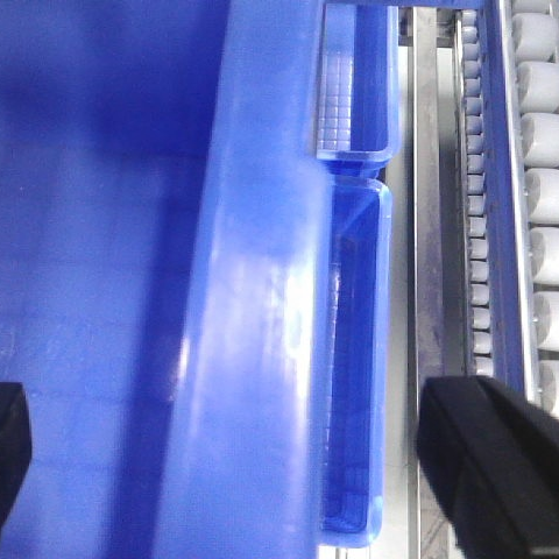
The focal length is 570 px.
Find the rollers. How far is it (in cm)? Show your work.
Location: (553, 163)
Edge pixels: (547, 113), (547, 167)
Size in the image = 167 - 113 = 54 px
Physical size ≈ 3.2 cm
Depth = focal length * physical size / size in the image = 570 * 3.2 / 54 = 33.8 cm
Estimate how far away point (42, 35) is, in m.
0.235
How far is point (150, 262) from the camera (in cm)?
28.5
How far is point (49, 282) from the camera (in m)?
0.282
